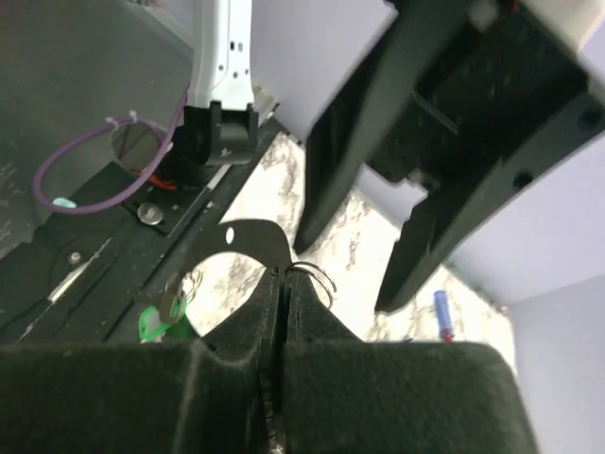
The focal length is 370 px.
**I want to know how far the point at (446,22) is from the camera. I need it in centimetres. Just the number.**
13.4

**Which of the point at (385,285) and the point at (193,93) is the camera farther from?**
point at (193,93)

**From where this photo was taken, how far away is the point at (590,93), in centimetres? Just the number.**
13.8

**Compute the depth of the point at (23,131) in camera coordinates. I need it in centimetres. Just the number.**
42.2

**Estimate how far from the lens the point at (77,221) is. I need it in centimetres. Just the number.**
41.3

